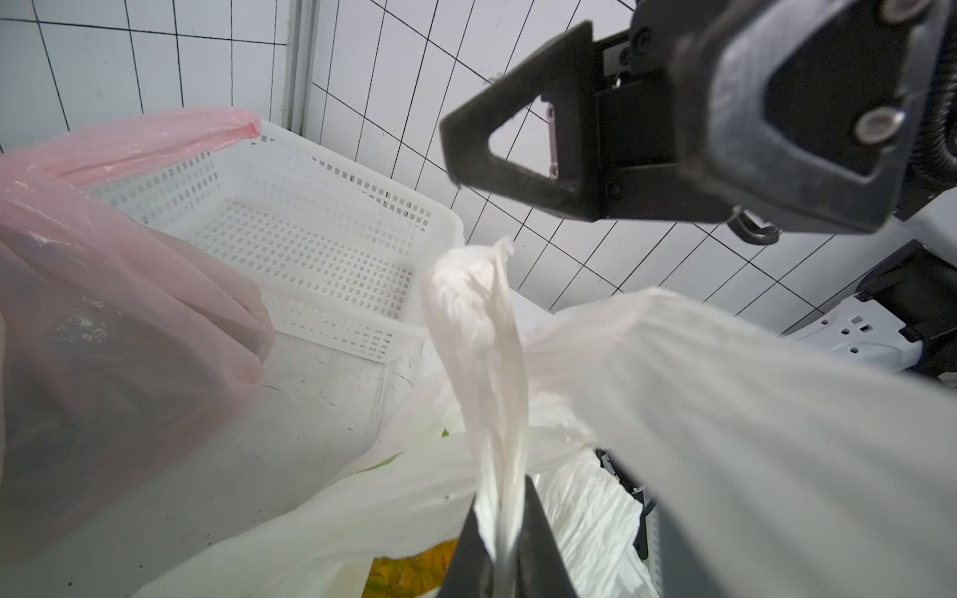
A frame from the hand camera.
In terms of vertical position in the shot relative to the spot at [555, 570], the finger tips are further up.
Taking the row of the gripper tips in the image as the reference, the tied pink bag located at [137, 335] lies above it.
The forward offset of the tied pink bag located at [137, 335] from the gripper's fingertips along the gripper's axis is 11 cm.
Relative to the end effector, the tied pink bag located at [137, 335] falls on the left.
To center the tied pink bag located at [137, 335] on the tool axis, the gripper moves 22 cm to the left and 2 cm down.
